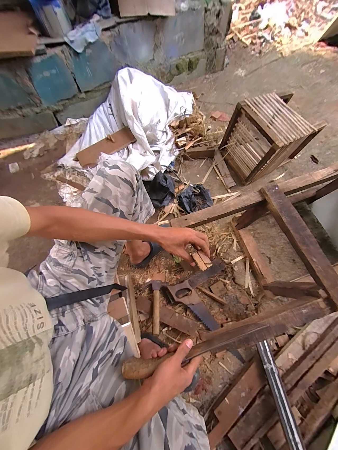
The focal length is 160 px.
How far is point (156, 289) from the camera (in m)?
0.675
